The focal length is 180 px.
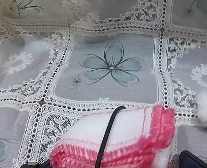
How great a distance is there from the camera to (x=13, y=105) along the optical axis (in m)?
0.175

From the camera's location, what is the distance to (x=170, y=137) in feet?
0.302

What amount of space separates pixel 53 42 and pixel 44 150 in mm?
152

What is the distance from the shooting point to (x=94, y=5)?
20.1 centimetres

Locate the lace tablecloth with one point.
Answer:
(112, 12)

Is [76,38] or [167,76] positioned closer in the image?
[167,76]

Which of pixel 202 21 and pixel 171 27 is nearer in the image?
pixel 202 21

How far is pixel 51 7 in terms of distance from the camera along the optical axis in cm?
20.7

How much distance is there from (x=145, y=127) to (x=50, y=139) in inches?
3.73

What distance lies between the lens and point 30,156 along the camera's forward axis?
0.462 ft

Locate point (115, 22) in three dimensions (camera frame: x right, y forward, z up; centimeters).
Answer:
(1.3, 21.4, 7.6)

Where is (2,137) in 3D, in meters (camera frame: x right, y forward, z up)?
(-0.100, 0.150, -0.047)

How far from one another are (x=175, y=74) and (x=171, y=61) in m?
0.024

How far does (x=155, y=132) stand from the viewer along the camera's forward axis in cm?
9.3

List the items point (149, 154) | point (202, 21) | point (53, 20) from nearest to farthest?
point (149, 154), point (202, 21), point (53, 20)

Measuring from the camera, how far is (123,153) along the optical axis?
9.1 cm

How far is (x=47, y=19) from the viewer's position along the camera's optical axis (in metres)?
0.224

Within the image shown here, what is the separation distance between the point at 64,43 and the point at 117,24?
78 mm
